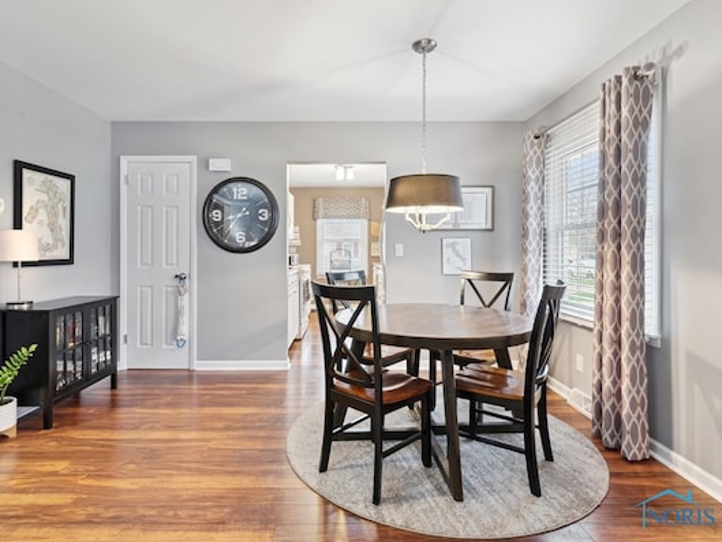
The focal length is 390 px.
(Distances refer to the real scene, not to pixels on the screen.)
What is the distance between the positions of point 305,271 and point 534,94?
12.2 ft

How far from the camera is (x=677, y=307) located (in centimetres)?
214

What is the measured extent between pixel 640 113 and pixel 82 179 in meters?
4.19

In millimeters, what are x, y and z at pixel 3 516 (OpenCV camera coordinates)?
(-1569, 1076, 1699)

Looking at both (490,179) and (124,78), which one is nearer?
(124,78)

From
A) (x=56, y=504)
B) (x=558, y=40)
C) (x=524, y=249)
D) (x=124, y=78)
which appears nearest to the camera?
(x=56, y=504)

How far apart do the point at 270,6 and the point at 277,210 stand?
202 centimetres

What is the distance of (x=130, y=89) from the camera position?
3.01m

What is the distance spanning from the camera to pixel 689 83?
2038 millimetres

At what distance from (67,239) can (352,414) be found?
2732 mm

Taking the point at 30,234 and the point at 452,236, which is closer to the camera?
the point at 30,234

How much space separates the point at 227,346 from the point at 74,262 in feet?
4.94

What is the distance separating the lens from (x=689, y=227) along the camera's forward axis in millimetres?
2048

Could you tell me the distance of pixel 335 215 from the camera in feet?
24.9

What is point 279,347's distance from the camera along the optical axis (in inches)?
154

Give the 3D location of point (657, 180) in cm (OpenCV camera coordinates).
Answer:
(165, -50, 223)

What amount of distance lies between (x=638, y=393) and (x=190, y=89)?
3.64 meters

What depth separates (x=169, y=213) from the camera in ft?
12.5

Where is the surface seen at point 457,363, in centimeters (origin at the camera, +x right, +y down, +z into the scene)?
(62, 60, 256)

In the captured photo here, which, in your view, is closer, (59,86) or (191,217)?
(59,86)

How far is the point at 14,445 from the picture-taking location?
2312 mm

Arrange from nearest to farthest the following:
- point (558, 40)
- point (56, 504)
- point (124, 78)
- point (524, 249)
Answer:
point (56, 504) → point (558, 40) → point (124, 78) → point (524, 249)

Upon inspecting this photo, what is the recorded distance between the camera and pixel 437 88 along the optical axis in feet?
9.97
